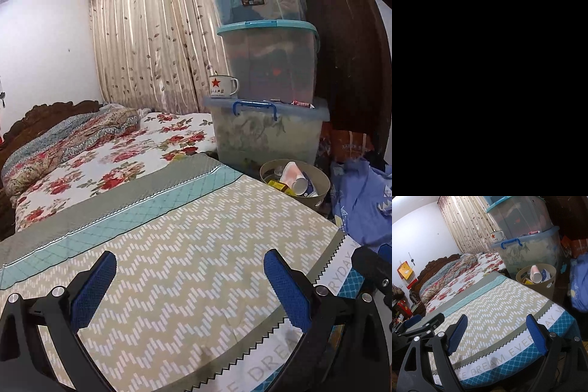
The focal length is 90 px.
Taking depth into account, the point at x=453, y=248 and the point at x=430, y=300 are 170.6 cm apart.
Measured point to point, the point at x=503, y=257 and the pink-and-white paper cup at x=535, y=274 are 36.1 cm apart.
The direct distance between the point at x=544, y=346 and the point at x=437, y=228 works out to 298.5 cm.
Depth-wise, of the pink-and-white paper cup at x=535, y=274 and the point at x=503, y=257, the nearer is the pink-and-white paper cup at x=535, y=274.
